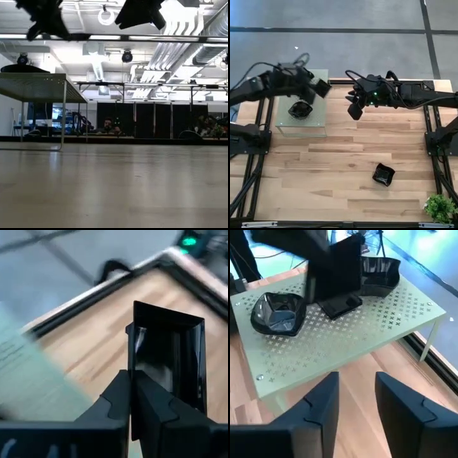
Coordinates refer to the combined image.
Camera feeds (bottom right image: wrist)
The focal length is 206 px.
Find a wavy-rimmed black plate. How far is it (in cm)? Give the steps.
Location: (279, 312)
Edges: (251, 312), (305, 315)
Apparent size = √((305 - 251)² + (315 - 312)²) = 54 px
Actual size ≈ 8.2 cm
Depth = focal length · actual size / apparent size = 206 · 8.2 / 54 = 31.3 cm
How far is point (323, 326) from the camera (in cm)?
33.0
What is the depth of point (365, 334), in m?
0.318
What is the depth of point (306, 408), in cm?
6.6
